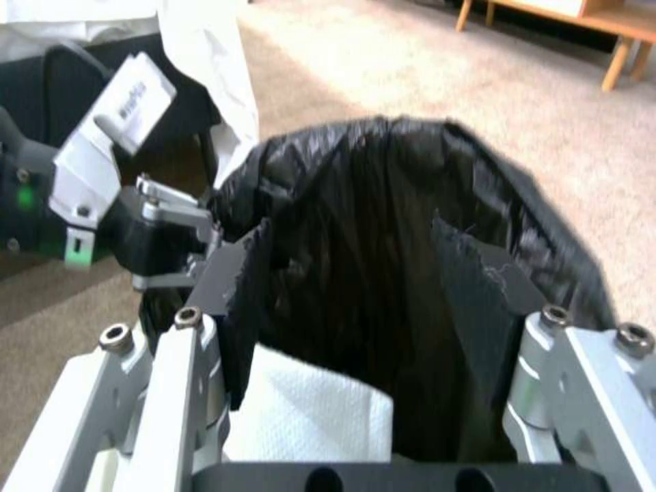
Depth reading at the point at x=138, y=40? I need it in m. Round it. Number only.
0.56

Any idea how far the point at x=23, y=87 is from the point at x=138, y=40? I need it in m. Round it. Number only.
0.17

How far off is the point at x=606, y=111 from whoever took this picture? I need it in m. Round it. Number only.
1.10

